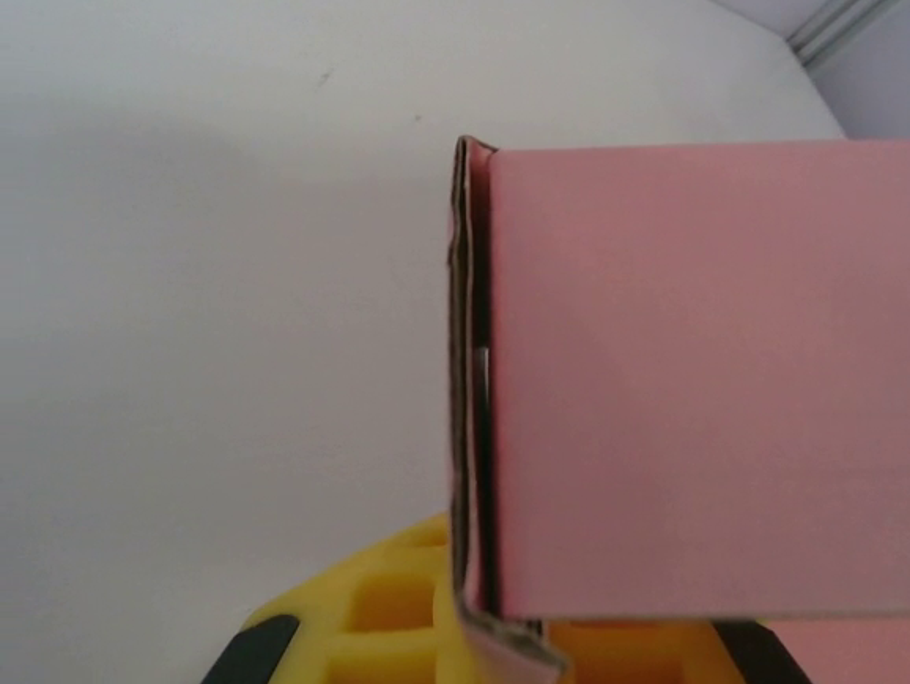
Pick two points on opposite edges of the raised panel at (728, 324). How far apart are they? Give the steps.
Actual span ≈ 4.4 cm
Endpoints: (728, 145), (728, 617)
Span in pixels = 617 - 145 = 472 px
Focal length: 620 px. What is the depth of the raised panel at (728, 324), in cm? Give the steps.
Depth = focal length × actual span / span in pixels = 620 × 4.4 / 472 = 5.8 cm
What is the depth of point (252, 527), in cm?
15.0
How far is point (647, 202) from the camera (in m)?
0.061
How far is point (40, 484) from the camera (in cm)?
13.1
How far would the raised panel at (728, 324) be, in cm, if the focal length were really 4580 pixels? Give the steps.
Depth = focal length × actual span / span in pixels = 4580 × 4.4 / 472 = 42.7 cm
